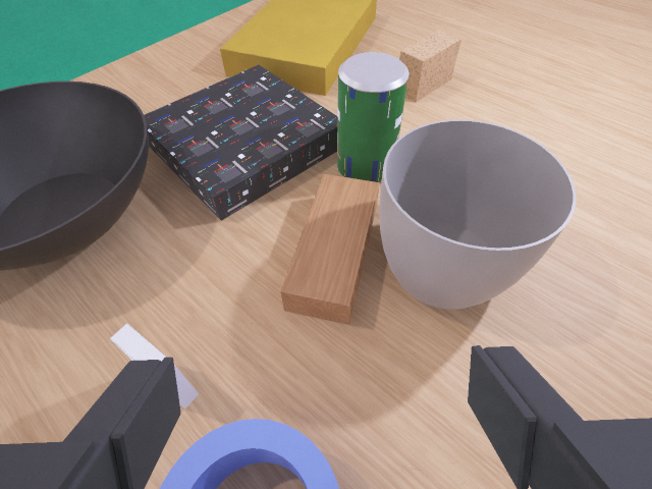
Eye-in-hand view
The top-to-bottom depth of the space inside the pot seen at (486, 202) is 11.0 cm.
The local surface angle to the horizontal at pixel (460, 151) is 87°.
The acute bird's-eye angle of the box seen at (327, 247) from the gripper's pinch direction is 74°.
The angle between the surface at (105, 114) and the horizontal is 60°.
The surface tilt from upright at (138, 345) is 90°.
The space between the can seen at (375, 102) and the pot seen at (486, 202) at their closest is 5.1 cm.
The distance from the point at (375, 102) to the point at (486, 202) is 14.1 cm.
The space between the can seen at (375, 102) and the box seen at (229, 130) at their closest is 0.9 cm.
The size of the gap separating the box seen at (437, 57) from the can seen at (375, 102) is 11.6 cm.
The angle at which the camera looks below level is 53°.
